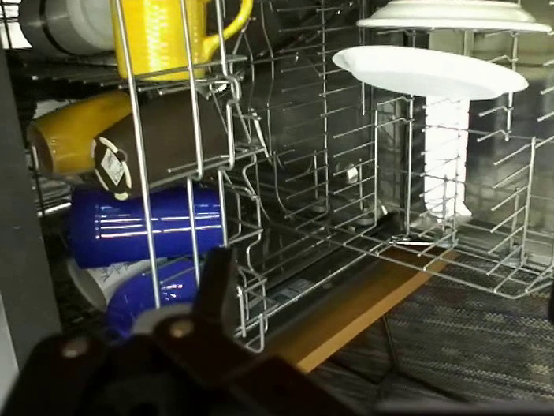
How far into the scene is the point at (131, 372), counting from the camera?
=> 4.3 inches
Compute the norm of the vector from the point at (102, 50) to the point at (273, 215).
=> 19.8 inches
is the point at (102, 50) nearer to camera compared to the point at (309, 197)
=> Yes
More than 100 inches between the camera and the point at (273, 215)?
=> No
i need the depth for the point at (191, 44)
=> 20.1 inches
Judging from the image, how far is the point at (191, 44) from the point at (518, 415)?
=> 18.5 inches
